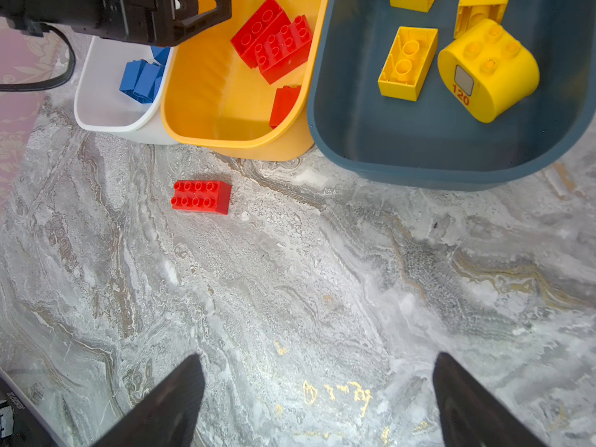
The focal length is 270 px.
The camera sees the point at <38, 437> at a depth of 370 mm.
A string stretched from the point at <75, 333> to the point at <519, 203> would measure 517 mm.
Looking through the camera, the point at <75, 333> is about 379 mm away.
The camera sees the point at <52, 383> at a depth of 384 mm.
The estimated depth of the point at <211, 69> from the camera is 309 mm.
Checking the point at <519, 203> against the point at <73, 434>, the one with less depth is the point at <519, 203>.
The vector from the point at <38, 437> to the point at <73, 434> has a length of 64 mm.
